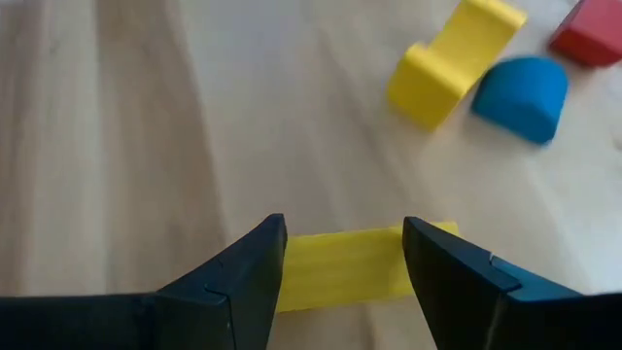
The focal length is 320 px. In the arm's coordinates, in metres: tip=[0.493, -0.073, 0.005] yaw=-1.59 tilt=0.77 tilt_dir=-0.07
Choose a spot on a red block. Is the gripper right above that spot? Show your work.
Red block: at (586, 39)
Where the gripper would land: (346, 231)
Gap right in the image ≈ 0.117 m
Gap up in the image ≈ 0.093 m
Image right, in the arm's axes = (cos(yaw), sin(yaw)) = (cos(-1.59), sin(-1.59)) = (-0.019, -1.000)
Image up, in the arm's axes = (-sin(yaw), cos(yaw)) = (1.000, -0.019)
Move = gap right × image right + gap up × image up = 0.117 × (-0.019, -1.000) + 0.093 × (1.000, -0.019) = (0.091, -0.119) m
Goal = tip + move = (0.493, -0.073) + (0.091, -0.119) = (0.584, -0.192) m
Length of the move = √(0.091² + (-0.119)²) = 0.150 m
Lined up (within 0.02 m)? 0.150 ≥ 0.02, so no
